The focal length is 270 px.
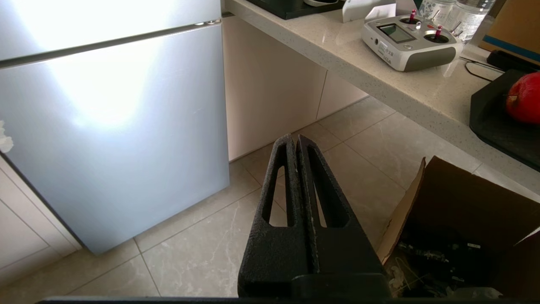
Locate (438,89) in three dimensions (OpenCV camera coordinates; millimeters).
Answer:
(307, -114, 493)

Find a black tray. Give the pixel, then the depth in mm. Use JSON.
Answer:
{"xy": [496, 122], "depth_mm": 411}

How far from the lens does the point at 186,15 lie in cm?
71.6

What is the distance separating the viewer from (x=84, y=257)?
103.7 centimetres

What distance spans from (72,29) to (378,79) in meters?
0.65

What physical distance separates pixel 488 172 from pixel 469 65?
47.82 inches

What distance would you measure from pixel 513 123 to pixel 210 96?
783 mm

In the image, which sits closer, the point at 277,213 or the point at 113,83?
the point at 113,83

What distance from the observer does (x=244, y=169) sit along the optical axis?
137.7 centimetres

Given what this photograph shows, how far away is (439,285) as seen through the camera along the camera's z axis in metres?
0.92

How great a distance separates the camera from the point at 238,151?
1.32m

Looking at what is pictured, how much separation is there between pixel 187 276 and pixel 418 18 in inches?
42.44

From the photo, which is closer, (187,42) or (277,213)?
(187,42)

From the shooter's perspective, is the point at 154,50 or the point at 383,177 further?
the point at 383,177

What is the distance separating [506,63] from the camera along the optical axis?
567 millimetres

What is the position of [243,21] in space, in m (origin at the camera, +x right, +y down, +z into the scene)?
(-0.090, -0.434, 0.911)

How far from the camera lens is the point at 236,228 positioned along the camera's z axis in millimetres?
1163

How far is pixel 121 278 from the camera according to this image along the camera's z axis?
996mm
